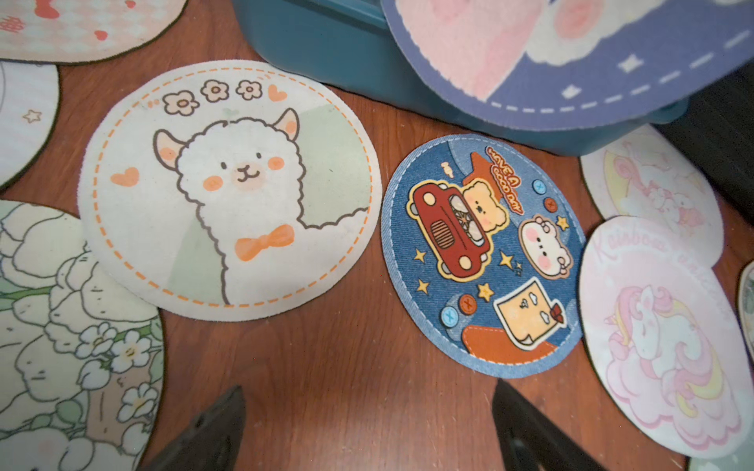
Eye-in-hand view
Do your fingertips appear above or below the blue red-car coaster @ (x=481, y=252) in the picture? Below
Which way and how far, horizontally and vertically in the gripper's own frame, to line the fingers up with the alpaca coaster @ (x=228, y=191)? Left 9.0 cm, up 3.9 cm
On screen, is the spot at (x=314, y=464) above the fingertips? No
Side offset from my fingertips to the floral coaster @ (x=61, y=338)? Left 15.1 cm
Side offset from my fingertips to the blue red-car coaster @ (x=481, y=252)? Right 8.3 cm
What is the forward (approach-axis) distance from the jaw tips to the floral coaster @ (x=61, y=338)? 3.2 cm
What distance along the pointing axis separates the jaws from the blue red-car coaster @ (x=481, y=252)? 11.1 cm
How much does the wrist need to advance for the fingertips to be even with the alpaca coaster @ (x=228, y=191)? 10.0 cm
